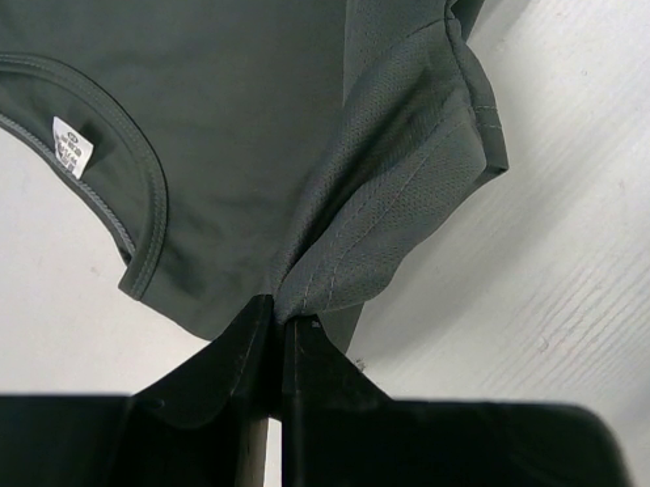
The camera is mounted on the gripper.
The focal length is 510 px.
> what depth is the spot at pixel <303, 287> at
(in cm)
Approx. 13.3 cm.
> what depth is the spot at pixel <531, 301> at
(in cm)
Approx. 23.1 cm.
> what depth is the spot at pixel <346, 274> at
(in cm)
Approx. 13.8 cm.
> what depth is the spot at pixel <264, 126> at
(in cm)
Approx. 25.3 cm.
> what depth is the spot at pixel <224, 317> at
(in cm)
Approx. 27.4 cm.
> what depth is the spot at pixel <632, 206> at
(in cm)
Approx. 21.3 cm.
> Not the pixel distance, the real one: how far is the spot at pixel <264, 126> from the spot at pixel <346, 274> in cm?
Approx. 13.8 cm.
